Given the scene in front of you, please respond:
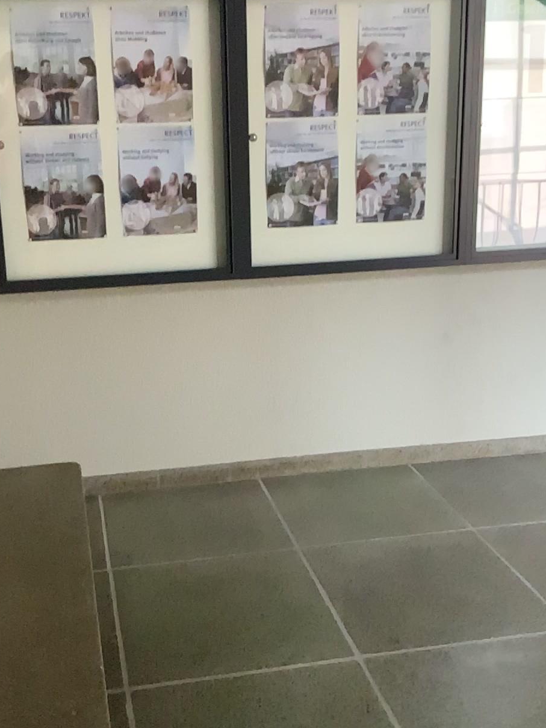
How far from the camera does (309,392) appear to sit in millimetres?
4130

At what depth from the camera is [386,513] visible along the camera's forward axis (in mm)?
3779

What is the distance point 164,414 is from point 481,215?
1.56 metres

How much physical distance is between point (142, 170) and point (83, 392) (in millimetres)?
924

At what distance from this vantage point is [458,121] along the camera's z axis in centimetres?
388

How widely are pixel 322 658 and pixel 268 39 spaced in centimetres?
227

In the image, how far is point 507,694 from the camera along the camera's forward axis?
2680 millimetres

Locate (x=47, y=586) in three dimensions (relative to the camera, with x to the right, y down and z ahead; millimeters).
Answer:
(-544, 536, 2333)

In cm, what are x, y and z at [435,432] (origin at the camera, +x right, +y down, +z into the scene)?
(72, 30, 432)

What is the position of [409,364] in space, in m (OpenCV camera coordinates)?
(0.59, 0.00, 4.20)

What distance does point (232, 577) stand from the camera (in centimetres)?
331

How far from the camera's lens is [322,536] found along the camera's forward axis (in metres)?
3.60

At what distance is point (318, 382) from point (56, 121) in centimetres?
153

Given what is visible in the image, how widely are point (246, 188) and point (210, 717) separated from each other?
2049 millimetres

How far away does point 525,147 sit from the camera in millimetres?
4045

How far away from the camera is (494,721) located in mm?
2570

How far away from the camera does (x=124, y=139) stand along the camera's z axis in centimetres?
365
